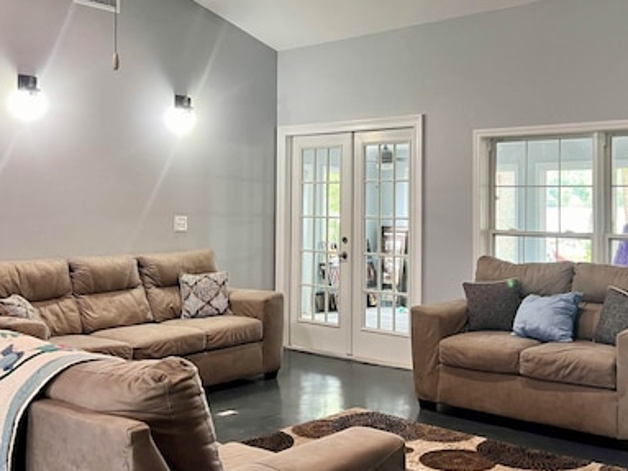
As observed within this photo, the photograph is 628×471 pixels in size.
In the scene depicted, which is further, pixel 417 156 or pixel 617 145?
pixel 417 156

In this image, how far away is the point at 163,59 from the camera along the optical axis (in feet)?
20.6

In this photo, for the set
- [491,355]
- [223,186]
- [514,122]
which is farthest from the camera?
[223,186]

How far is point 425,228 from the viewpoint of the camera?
19.8ft

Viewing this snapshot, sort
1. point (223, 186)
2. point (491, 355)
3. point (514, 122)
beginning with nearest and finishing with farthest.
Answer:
1. point (491, 355)
2. point (514, 122)
3. point (223, 186)

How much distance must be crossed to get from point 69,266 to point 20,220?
47 centimetres

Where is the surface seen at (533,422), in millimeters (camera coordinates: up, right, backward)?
(-1114, 1315, -4496)

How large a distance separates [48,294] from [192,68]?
2.36 metres

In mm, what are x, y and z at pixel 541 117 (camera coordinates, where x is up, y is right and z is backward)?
(852, 1646, -5319)

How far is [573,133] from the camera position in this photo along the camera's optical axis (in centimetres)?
520

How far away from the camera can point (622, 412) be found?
409cm

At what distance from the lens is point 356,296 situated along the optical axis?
6.58m

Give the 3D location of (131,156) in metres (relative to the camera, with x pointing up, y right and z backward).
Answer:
(0.64, -1.46, -6.09)

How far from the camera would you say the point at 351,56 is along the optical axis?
21.4 feet

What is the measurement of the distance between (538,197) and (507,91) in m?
0.83

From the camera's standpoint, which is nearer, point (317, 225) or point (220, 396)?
point (220, 396)

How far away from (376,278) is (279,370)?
3.72 ft

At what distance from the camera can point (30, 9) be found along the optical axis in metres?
5.42

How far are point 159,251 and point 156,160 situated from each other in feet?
2.51

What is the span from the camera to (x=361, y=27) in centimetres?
628

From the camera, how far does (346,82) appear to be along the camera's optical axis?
6.57 meters

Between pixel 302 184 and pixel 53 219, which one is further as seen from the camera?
pixel 302 184

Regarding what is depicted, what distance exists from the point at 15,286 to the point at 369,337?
289 cm
